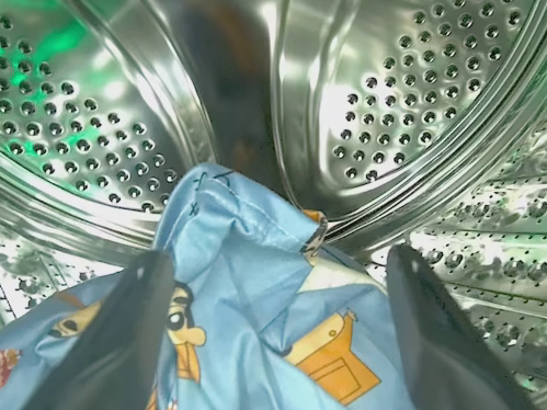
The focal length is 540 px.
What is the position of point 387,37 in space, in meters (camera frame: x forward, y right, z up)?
(0.378, 0.081, 0.120)

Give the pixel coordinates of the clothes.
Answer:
(252, 380)

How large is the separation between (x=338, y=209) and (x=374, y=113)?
8.5cm

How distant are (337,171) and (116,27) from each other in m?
0.197

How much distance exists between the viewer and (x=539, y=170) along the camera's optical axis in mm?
360

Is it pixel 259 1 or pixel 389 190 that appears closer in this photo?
pixel 259 1

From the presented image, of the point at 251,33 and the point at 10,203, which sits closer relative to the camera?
the point at 251,33

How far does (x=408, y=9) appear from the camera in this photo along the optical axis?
14.49 inches

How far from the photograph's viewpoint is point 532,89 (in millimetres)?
389

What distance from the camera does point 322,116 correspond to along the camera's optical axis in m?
0.401

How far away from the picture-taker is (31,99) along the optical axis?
1.330 feet

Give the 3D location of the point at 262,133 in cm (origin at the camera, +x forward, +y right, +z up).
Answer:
(39.7, -0.9, 5.3)

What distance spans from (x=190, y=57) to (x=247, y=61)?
0.039 m

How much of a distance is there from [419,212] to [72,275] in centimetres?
27.2

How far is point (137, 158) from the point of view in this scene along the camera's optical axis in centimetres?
43.6

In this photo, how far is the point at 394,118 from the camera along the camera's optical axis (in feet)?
1.371

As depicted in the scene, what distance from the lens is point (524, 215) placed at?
1.158 feet

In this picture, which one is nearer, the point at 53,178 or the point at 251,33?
the point at 251,33
